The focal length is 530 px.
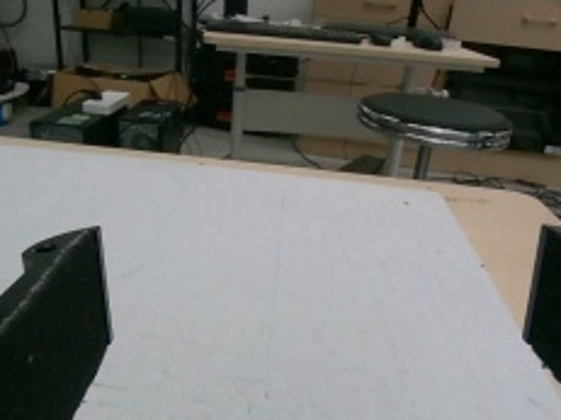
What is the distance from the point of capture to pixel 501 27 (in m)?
2.323

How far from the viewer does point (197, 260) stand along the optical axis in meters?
0.293

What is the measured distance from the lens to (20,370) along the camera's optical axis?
6.7 cm

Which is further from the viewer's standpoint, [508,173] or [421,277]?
[508,173]

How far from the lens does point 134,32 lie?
2.930 metres

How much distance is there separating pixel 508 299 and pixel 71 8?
3371 millimetres

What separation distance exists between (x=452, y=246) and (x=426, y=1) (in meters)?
2.281

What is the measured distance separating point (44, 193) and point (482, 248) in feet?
1.034

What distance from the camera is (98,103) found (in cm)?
170.0

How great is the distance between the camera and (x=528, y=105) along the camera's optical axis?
2546 millimetres

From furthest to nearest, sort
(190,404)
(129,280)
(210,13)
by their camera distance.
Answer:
(210,13)
(129,280)
(190,404)

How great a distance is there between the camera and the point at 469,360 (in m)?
0.235

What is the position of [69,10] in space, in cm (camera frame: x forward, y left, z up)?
(312.4, 125.2, 117.5)

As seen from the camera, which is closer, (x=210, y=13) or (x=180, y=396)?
(x=180, y=396)

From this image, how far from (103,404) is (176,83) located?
2.736 m

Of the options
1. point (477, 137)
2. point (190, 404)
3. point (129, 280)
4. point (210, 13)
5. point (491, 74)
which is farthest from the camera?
point (210, 13)

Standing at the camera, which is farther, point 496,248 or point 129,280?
point 496,248

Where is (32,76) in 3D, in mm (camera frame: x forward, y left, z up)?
(3080, 1456, 783)

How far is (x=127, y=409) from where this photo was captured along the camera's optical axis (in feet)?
0.619

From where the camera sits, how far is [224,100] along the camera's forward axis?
2.946 meters

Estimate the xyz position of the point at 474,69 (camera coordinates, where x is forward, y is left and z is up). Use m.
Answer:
(1.464, -0.524, 0.380)

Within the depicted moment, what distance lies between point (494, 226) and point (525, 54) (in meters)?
2.357

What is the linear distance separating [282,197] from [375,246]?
0.088 metres
